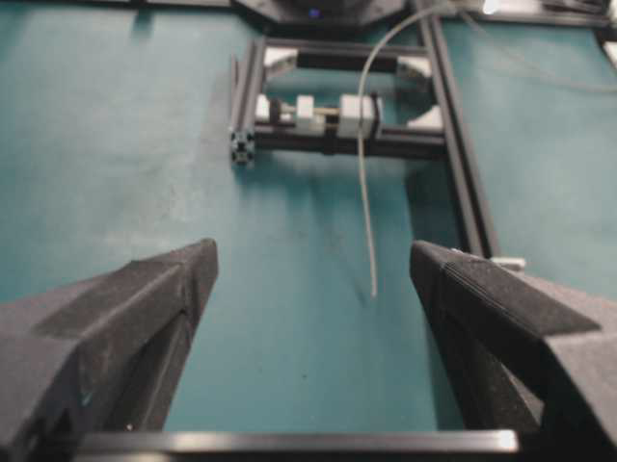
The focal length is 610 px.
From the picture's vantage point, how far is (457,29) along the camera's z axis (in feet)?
2.214

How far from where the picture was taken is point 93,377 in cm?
9.2

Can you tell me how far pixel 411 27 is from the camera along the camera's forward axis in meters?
0.655

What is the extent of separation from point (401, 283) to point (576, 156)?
0.223 meters

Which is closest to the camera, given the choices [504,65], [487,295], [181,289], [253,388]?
[487,295]

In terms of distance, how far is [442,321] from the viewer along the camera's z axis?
14.2 cm

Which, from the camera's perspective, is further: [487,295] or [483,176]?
[483,176]

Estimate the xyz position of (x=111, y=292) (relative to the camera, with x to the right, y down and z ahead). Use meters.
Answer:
(-0.035, 0.012, 0.114)

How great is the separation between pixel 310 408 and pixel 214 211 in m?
0.171

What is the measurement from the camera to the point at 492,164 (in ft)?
1.664

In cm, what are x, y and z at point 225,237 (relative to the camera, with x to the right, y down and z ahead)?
(-5.2, 0.7, 43.3)

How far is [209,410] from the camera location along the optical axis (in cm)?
33.8

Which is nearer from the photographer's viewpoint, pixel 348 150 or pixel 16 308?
pixel 16 308

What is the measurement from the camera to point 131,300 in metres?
0.109

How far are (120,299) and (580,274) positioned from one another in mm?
388

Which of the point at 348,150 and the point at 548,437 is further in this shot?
the point at 348,150

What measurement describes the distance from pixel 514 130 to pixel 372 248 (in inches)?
8.05

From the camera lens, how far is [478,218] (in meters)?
0.412

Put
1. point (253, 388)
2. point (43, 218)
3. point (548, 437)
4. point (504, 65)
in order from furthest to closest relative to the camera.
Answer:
1. point (504, 65)
2. point (43, 218)
3. point (253, 388)
4. point (548, 437)

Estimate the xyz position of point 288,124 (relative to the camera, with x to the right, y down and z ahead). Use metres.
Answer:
(-0.007, -0.079, 0.472)

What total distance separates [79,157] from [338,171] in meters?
0.207

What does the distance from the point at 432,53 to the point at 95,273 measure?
36.5 cm

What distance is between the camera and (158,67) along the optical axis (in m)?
0.588
